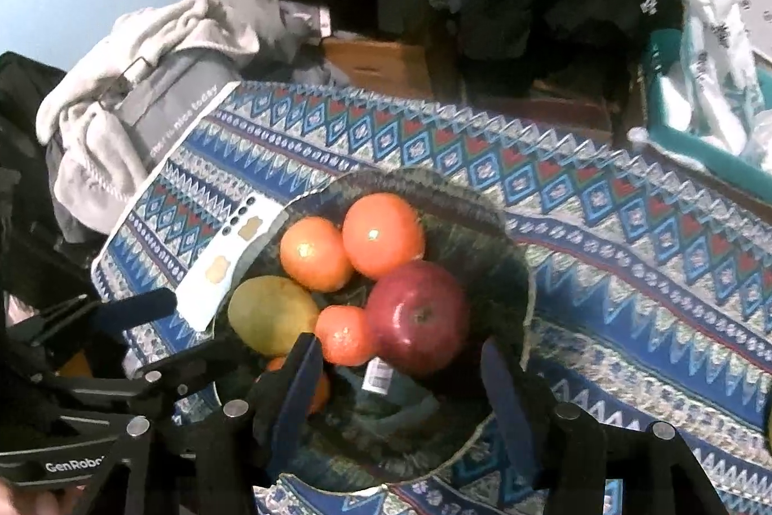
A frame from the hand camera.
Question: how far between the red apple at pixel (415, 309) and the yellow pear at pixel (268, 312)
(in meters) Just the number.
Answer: 0.114

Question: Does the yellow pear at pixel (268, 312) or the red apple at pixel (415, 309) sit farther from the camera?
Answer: yellow pear

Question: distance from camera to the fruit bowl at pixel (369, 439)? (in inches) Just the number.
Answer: 8.8

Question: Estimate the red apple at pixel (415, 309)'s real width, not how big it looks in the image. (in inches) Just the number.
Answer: 2.3

